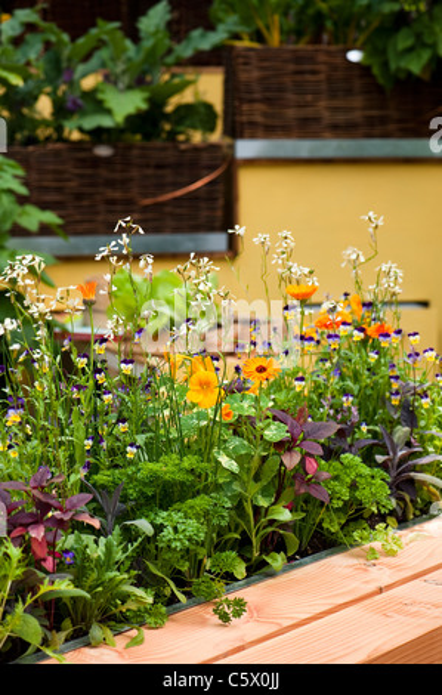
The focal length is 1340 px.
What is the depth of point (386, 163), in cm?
391.2
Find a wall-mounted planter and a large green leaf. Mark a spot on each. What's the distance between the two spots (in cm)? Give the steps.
Wall-mounted planter: pixel (132, 191), depth ≈ 381.4 cm
Large green leaf: pixel (123, 101), depth ≈ 377.2 cm
Offset in the image plane ≈ 25.0 cm
Depth offset = 381.4 - 377.2 = 4.2 cm
Distance = sqrt(offset in the image plane^2 + depth offset^2) = sqrt(25.0^2 + 4.2^2) = 25.4 cm
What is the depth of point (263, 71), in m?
3.79
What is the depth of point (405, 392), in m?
2.58
